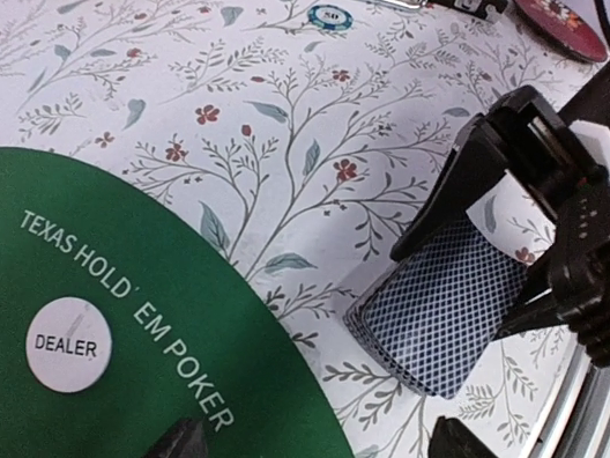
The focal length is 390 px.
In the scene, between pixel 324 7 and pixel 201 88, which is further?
pixel 324 7

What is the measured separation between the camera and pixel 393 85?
28.3cm

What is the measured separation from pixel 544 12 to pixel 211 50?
45.3 cm

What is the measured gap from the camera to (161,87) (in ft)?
0.817

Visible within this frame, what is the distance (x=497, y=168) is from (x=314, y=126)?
0.136 meters

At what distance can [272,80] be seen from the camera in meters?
0.265

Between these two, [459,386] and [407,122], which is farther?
[407,122]

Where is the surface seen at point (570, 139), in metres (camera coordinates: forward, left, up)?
(0.127, -0.103, 0.036)

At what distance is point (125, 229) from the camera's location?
7.75 inches

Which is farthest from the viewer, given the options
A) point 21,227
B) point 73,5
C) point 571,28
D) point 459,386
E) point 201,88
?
point 571,28

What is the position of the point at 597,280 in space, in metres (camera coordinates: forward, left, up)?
(0.073, -0.068, -0.012)

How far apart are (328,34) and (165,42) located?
0.132 metres

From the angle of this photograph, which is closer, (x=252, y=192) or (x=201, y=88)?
(x=252, y=192)

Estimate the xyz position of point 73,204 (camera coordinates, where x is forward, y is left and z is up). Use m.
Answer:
(0.199, 0.132, 0.015)

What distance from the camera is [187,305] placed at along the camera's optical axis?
0.184 meters

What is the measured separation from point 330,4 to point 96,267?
0.982ft

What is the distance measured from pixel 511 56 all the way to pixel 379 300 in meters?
0.325

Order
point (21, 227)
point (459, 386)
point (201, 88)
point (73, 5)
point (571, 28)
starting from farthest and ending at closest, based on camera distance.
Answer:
point (571, 28) → point (73, 5) → point (201, 88) → point (21, 227) → point (459, 386)

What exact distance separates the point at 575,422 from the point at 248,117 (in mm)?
298

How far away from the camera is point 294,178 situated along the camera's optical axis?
0.751 ft

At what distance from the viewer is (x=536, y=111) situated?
131mm

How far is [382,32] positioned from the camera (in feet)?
1.037

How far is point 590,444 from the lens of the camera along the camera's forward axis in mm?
175
